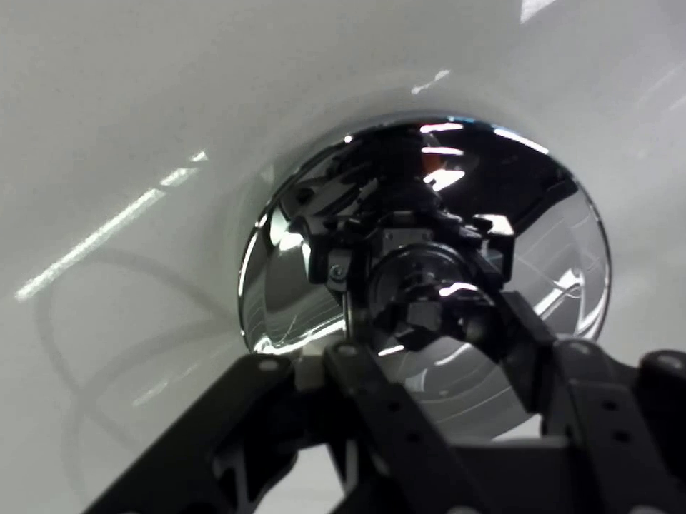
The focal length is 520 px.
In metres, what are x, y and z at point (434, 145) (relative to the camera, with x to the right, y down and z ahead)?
(0.029, -0.036, 0.168)

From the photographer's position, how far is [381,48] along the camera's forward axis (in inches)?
6.78

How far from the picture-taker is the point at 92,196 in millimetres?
191

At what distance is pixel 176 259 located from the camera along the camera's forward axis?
0.201 metres

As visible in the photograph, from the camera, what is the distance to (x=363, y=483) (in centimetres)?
9.0

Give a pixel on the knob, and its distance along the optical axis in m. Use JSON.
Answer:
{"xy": [419, 311], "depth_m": 0.152}

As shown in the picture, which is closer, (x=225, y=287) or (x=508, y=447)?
(x=508, y=447)

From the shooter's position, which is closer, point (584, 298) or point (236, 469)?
point (236, 469)

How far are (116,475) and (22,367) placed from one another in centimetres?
6.8

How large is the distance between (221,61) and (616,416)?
0.495ft

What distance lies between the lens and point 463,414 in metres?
0.199

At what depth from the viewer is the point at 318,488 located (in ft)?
0.821

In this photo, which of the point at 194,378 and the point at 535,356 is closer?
the point at 535,356

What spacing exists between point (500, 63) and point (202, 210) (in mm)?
116

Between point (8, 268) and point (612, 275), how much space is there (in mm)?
235

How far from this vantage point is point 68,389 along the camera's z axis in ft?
0.740

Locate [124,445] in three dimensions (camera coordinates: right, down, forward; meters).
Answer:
(-0.100, 0.087, 0.239)

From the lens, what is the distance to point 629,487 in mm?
76
